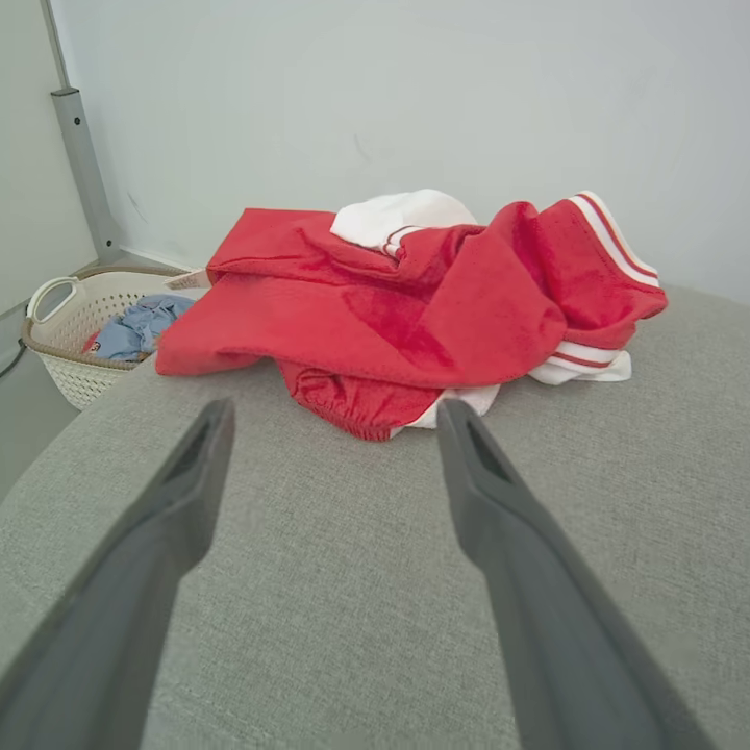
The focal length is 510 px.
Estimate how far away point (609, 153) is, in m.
0.56
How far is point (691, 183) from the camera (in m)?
0.54
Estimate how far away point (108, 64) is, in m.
0.78
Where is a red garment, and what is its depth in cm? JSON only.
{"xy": [384, 329], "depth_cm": 29.8}
